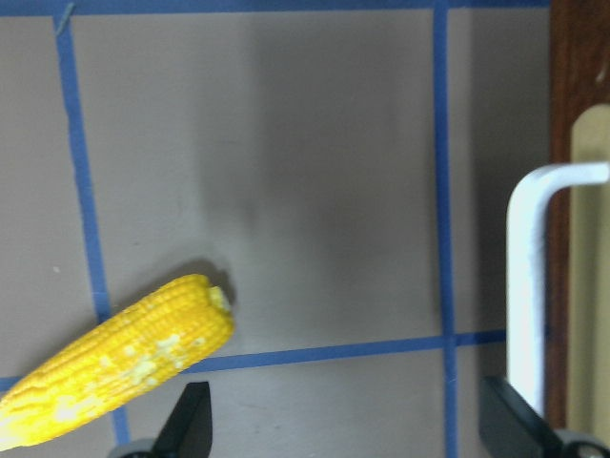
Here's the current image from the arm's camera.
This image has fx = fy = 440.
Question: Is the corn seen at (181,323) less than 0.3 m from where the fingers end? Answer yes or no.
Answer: Yes.

